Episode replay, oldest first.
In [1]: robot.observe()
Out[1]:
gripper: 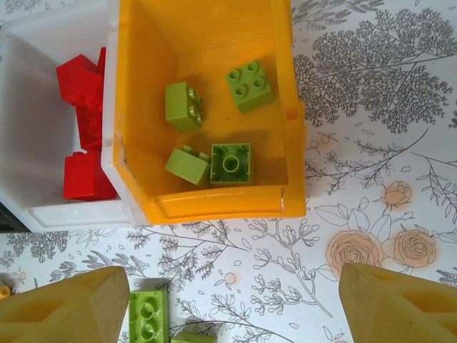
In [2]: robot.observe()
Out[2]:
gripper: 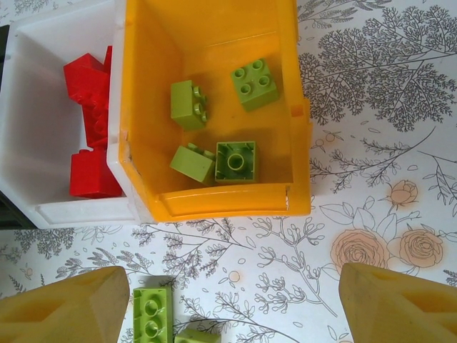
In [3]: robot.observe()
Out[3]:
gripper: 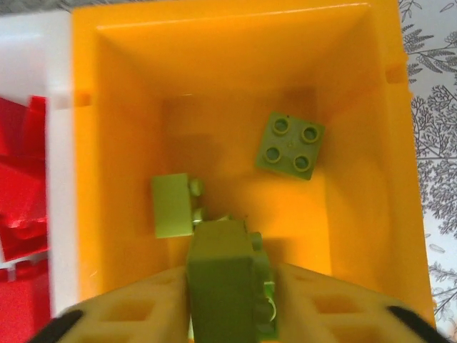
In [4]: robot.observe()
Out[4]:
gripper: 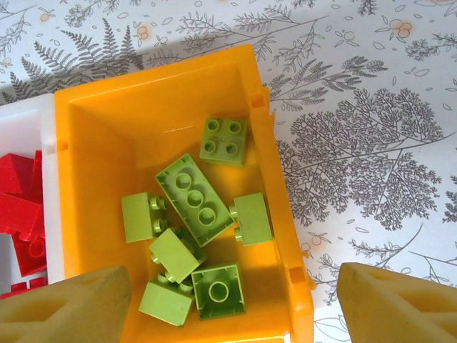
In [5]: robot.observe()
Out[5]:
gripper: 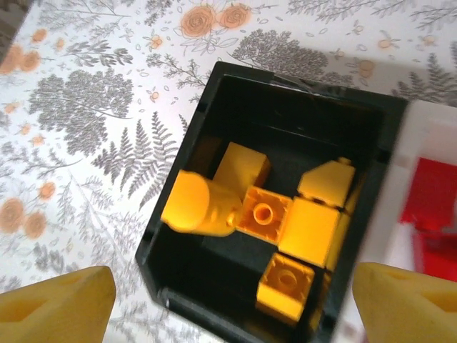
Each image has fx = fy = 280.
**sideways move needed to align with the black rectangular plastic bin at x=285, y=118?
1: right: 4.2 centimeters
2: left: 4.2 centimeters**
1

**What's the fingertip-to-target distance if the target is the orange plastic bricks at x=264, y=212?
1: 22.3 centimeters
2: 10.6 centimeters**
2

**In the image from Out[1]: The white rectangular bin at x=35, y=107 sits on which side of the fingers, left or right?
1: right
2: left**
2

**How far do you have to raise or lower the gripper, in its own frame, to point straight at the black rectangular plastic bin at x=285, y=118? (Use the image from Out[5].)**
Up: 1.8 centimeters.

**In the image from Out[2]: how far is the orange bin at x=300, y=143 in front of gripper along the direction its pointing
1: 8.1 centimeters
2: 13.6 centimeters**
1

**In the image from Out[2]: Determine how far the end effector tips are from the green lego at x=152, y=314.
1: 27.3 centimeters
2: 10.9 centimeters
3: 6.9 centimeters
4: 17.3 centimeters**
4

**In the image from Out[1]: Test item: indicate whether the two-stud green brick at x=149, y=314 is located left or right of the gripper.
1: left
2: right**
1

